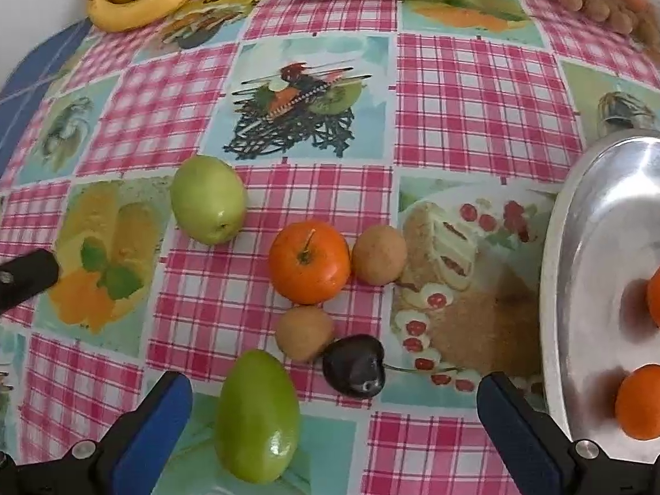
Operator: Would the dark cherry near [351, 362] make it through a 4.9 centimeters-wide passage? (Y/N)
Robot: Y
Operator: Depth reading at the silver tray (cm)? Leave out the unit.
Robot: 15.1
Operator: how far the silver tray near [626, 182] from the dark cherry near [351, 362]
Measure in cm. Leave out the unit.
Robot: 19.2
